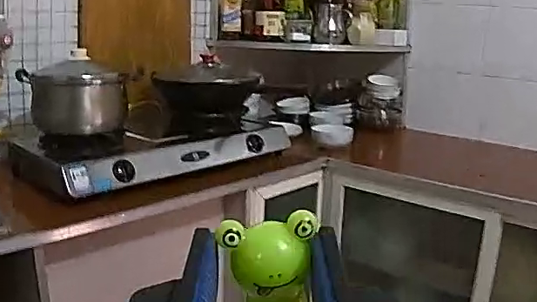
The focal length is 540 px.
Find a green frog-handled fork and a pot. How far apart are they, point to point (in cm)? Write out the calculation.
Green frog-handled fork: at (269, 256), depth ≈ 11.1 cm
Pot: at (76, 98), depth ≈ 119.6 cm
Offset in the image plane ≈ 43.5 cm
Depth offset = 119.6 − 11.1 = 108.5 cm
Distance = √(offset in the image plane² + depth offset²) = √(43.5² + 108.5²) = 116.9 cm
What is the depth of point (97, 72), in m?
1.219
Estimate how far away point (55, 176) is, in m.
1.093
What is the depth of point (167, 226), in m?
1.252
